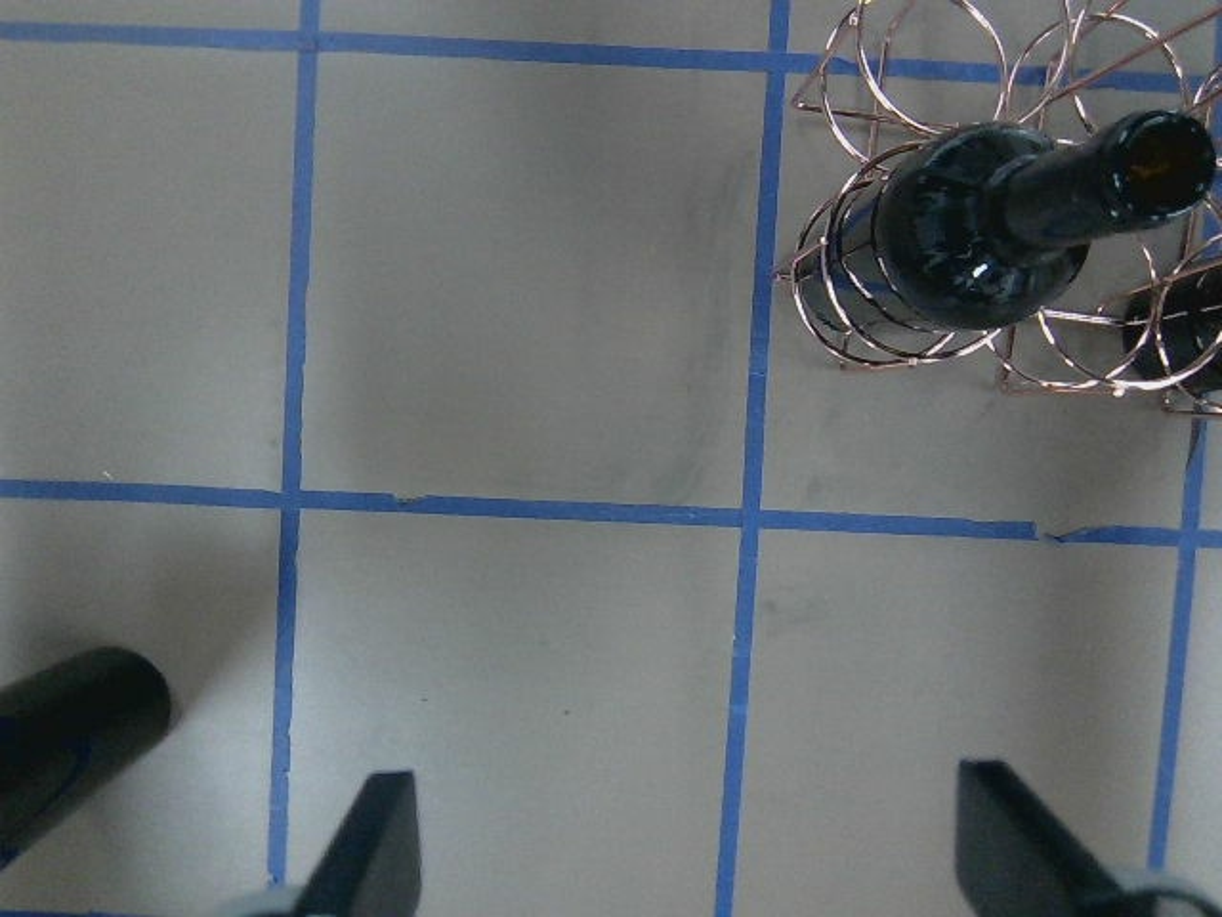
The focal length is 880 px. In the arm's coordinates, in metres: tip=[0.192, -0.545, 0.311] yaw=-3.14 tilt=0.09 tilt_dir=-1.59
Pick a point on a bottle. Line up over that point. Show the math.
Bottle: pixel (978, 230)
Spot straight below the gripper: (639, 567)
Gap right in the picture ≈ 0.102 m
Gap up in the picture ≈ 0.129 m
Picture right, in the arm's axes = (cos(yaw), sin(yaw)) = (cos(-3.14), sin(-3.14)) = (-1.000, -0.002)
Picture up, in the arm's axes = (-sin(yaw), cos(yaw)) = (0.002, -1.000)
Move = gap right × picture right + gap up × picture up = 0.102 × (-1.000, -0.002) + 0.129 × (0.002, -1.000) = (-0.102, -0.129) m
Goal = tip + move = (0.192, -0.545) + (-0.102, -0.129) = (0.090, -0.674) m
Length of the move = √((-0.102)² + (-0.129)²) = 0.164 m
Lined up to begin with (within 0.02 m)? 0.164 ≥ 0.02, so no
